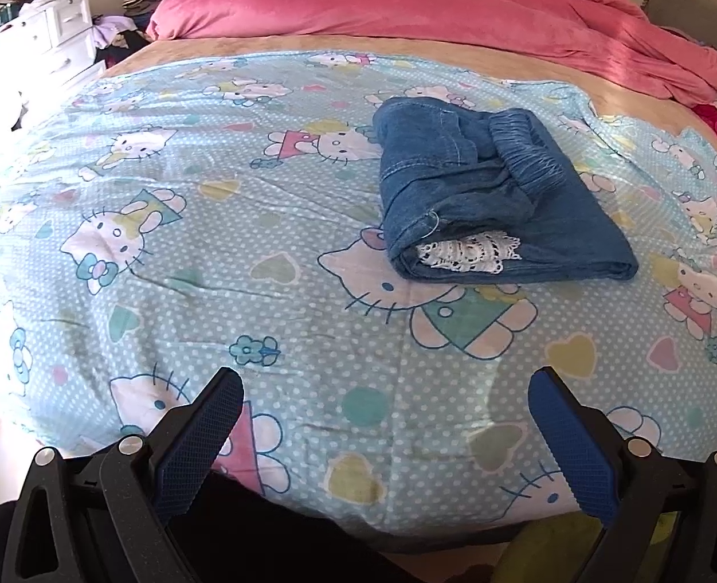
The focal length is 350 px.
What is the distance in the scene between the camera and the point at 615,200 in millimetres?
272

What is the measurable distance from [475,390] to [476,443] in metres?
0.03

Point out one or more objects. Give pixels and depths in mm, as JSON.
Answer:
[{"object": "pants", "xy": [493, 198], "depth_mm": 185}, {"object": "cartoon-cat sheet", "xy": [167, 255], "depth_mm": 222}]

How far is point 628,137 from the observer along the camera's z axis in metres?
0.37

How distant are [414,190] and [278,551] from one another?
20.9 centimetres

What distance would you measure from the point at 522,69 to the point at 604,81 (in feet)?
1.07

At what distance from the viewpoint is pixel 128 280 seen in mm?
207

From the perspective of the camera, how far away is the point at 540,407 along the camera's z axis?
0.322 ft

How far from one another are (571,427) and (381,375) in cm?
11.1

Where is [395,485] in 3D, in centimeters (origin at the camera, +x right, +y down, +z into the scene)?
(1.7, 9.7, 15.6)

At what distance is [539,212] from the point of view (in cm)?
23.7

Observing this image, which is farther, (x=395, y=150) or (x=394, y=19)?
(x=394, y=19)

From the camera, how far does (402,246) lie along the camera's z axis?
18.7 cm

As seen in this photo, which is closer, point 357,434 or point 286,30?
point 357,434

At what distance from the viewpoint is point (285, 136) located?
0.32m

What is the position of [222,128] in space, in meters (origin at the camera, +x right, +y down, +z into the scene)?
(-0.150, -0.173, 0.333)

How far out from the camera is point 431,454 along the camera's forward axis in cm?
16.0

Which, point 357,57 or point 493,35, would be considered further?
point 493,35
